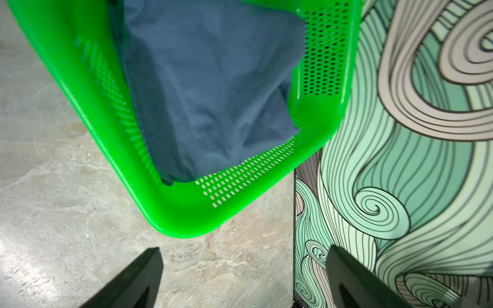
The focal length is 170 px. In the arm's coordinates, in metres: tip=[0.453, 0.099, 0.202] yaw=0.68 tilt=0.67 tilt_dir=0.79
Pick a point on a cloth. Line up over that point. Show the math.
Cloth: at (211, 56)
Going straight down, the gripper lands at: (166, 161)
Error right in the picture ~ 0.071 m
Error up in the picture ~ 0.106 m
Picture right, in the arm's axes = (cos(yaw), sin(yaw)) = (cos(0.68), sin(0.68)) = (0.778, 0.629)
Picture up, in the arm's axes = (-sin(yaw), cos(yaw)) = (-0.629, 0.778)
Move = error right * picture right + error up * picture up = 0.071 * (0.778, 0.629) + 0.106 * (-0.629, 0.778) = (-0.011, 0.127) m
New position = tip + move = (0.453, 0.099) + (-0.011, 0.127) = (0.442, 0.226) m
Distance to move = sqrt((-0.011)**2 + 0.127**2) = 0.127 m
Lined up before the move (within 0.02 m)? 0.127 >= 0.02, so no
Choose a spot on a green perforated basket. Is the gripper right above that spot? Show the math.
Green perforated basket: at (65, 28)
Going straight down, the gripper lands at: (166, 161)
Error right in the picture ~ -0.049 m
Error up in the picture ~ 0.106 m
Picture right, in the arm's axes = (cos(yaw), sin(yaw)) = (cos(0.68), sin(0.68)) = (0.778, 0.629)
Picture up, in the arm's axes = (-sin(yaw), cos(yaw)) = (-0.629, 0.778)
Move = error right * picture right + error up * picture up = -0.049 * (0.778, 0.629) + 0.106 * (-0.629, 0.778) = (-0.105, 0.052) m
New position = tip + move = (0.453, 0.099) + (-0.105, 0.052) = (0.348, 0.151) m
Distance to move = sqrt((-0.105)**2 + 0.052**2) = 0.117 m
Lined up (within 0.02 m)? 0.117 >= 0.02, so no
